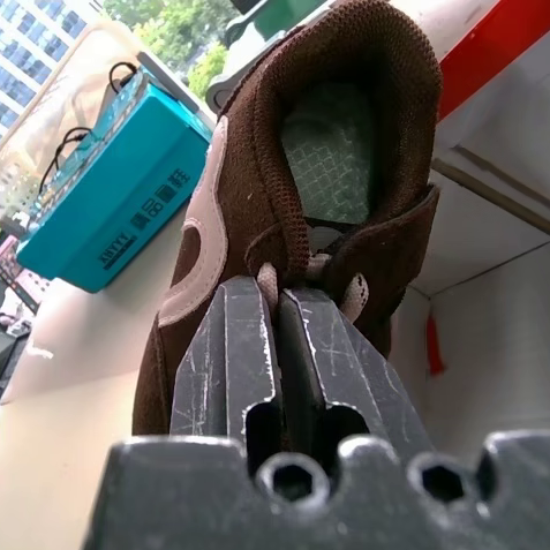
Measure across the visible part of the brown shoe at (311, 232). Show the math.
True size ≈ 6.2 cm
Edge pixels: (192, 197), (420, 264)
Apparent size = √((420 − 192)² + (264 − 197)²) = 238 px
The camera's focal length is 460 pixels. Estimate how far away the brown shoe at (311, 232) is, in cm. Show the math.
Distance = focal length × true size ÷ apparent size = 460 × 6.2 ÷ 238 = 12.0 cm
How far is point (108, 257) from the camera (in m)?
0.55
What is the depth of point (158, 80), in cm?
51.4
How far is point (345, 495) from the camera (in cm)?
4.8
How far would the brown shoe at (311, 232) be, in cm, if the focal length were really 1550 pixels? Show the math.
Distance = focal length × true size ÷ apparent size = 1550 × 6.2 ÷ 238 = 40.4 cm
